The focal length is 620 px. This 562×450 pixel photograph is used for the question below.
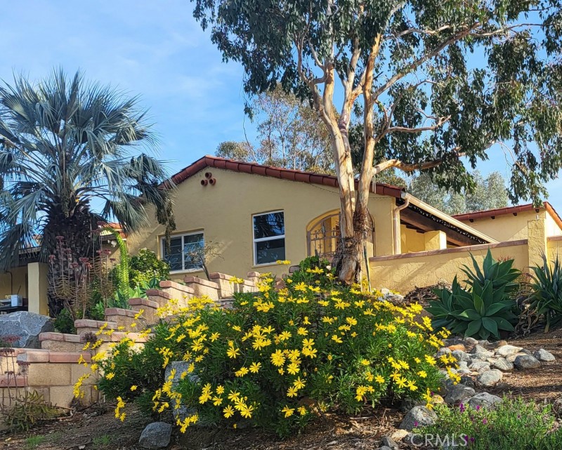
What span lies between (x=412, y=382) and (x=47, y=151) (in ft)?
38.9

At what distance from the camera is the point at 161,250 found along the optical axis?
18.8 metres

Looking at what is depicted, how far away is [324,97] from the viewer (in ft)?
45.3

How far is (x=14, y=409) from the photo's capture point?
7328 millimetres

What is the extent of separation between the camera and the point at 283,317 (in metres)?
5.29

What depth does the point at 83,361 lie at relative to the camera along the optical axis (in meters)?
7.37

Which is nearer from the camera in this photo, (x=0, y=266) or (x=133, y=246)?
(x=0, y=266)

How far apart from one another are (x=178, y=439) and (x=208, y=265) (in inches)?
480

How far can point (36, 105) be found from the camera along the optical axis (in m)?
14.2

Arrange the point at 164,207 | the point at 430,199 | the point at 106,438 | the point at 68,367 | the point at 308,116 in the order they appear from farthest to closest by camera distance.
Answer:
the point at 430,199 → the point at 308,116 → the point at 164,207 → the point at 68,367 → the point at 106,438

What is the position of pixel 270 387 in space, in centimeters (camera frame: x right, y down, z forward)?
(-8, 135, 513)

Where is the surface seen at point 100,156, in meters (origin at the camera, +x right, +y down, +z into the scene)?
(-4.26, -1.62, 14.50)

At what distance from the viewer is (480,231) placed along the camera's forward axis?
22.5 m

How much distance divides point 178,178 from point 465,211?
1056 inches

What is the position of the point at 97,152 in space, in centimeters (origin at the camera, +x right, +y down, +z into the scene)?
(-430, -170, 1444)

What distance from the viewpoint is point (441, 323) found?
31.3 ft

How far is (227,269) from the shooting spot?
1761 centimetres

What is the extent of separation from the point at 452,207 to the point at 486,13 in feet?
92.0

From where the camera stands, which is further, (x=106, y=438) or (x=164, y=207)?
(x=164, y=207)

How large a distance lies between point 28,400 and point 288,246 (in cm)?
990

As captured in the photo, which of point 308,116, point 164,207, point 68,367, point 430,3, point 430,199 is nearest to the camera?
point 68,367

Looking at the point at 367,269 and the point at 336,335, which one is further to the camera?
the point at 367,269

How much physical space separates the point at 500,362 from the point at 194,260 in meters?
12.5
